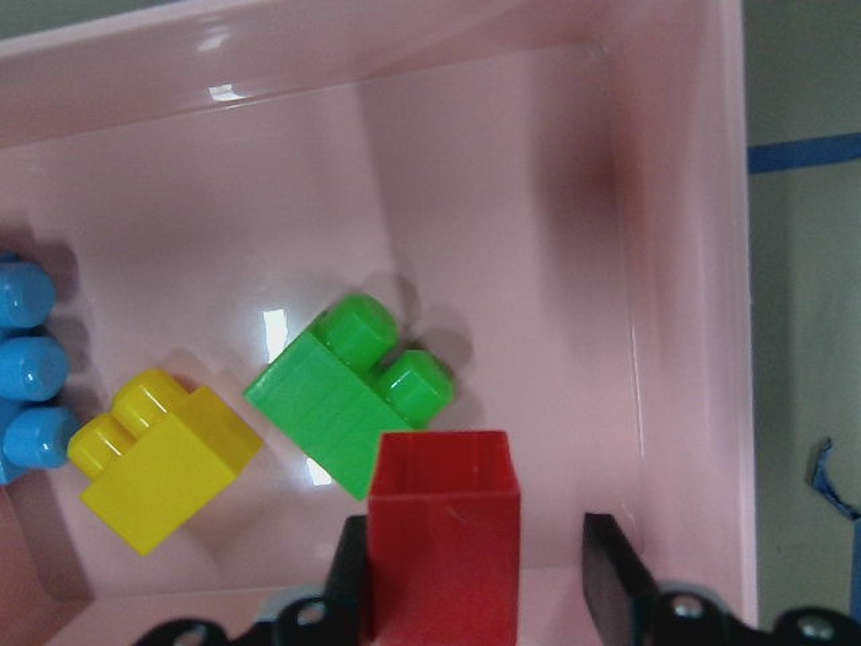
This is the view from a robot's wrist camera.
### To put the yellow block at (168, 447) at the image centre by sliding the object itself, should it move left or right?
right

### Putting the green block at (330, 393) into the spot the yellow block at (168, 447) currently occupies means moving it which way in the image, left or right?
left

